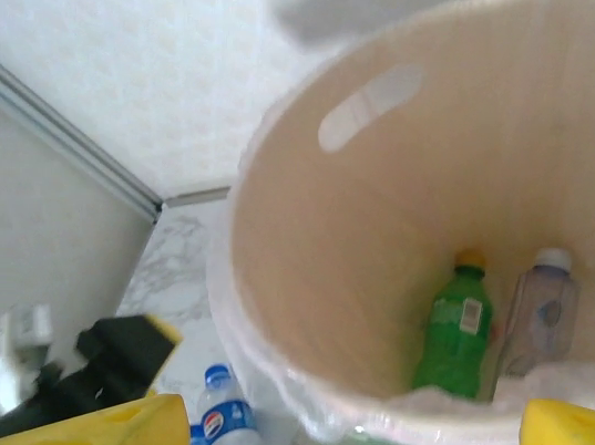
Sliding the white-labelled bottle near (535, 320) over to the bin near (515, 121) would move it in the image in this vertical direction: up.
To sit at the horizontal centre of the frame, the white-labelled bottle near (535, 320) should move left.
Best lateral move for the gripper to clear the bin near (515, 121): left.
